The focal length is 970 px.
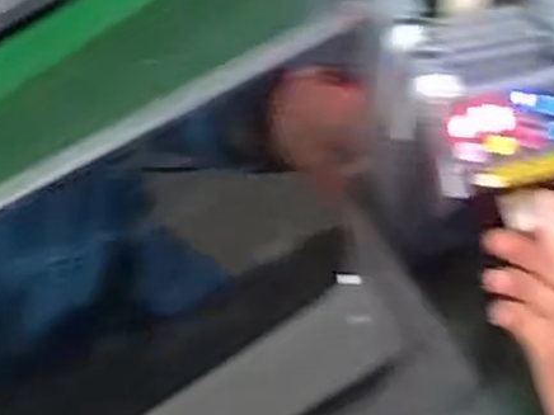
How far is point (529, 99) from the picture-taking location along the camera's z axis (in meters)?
0.507

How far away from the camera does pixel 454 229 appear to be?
0.523 meters

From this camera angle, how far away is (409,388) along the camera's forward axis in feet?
1.573

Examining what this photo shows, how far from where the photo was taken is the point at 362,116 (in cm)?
54.9

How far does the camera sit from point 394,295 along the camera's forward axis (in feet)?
1.578

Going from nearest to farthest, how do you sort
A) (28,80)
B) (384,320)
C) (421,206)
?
(384,320) < (421,206) < (28,80)

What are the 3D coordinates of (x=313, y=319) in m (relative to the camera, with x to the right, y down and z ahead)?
(0.017, 0.052, 0.458)

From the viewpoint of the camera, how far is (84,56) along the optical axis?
2.190ft

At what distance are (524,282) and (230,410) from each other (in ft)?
0.578

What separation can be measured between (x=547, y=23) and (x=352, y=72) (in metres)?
0.110

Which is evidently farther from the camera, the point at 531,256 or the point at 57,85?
the point at 57,85

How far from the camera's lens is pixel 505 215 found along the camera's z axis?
518mm

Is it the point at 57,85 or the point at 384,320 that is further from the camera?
the point at 57,85

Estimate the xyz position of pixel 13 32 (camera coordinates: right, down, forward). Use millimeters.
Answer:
(-183, -122, 666)

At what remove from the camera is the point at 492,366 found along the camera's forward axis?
580 millimetres

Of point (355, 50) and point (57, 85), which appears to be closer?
point (355, 50)

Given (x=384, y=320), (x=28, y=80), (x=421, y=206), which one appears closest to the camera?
(x=384, y=320)

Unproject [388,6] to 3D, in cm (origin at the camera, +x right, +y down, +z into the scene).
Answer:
(6.1, -11.0, 52.6)

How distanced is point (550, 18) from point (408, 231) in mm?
142

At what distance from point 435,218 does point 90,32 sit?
0.946 feet

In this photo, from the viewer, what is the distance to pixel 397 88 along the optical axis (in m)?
0.520

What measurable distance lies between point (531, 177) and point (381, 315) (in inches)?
4.15

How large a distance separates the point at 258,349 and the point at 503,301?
0.149 m
